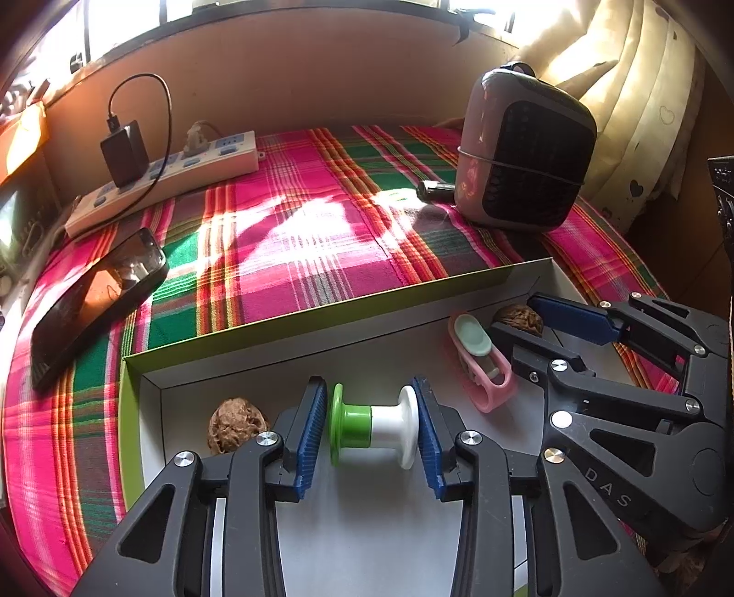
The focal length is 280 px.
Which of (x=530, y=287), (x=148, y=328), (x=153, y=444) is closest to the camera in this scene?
(x=153, y=444)

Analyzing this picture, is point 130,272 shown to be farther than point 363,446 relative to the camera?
Yes

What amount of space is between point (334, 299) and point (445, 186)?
159mm

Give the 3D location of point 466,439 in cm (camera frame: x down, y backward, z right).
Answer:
(3.7, -7.4, 2.9)

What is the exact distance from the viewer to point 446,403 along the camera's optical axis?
12.9 cm

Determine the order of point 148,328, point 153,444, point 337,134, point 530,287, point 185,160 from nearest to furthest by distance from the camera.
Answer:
point 153,444, point 148,328, point 530,287, point 185,160, point 337,134

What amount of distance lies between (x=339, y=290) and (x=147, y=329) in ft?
0.414

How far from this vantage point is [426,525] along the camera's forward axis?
0.313 feet

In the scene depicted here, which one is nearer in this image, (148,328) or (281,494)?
(281,494)

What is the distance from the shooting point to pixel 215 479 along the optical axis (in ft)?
0.197

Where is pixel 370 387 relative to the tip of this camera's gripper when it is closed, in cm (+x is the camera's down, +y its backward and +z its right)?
(0.1, -0.1, 0.2)

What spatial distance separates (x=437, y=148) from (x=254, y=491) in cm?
38.8

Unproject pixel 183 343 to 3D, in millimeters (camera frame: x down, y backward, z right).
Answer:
(13, -100, -77)

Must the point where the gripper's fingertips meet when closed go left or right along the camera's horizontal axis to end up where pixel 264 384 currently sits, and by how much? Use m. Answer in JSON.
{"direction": "left", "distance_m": 0.049}

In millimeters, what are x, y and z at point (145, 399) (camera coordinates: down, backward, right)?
(40, -98, -104)

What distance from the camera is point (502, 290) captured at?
0.503 feet

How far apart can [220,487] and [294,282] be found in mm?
125

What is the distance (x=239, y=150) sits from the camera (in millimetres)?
229

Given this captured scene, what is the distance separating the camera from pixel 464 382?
0.134 m

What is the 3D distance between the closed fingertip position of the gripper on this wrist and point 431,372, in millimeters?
34

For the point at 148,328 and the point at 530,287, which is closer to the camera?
the point at 148,328

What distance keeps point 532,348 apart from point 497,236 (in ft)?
0.421

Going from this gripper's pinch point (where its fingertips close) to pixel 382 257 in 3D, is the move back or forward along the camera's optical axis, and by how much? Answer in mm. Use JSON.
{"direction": "forward", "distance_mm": 53}

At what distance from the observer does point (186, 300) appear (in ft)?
0.500

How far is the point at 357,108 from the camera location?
35.0cm

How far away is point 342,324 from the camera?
128mm

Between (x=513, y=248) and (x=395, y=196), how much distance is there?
0.109 metres
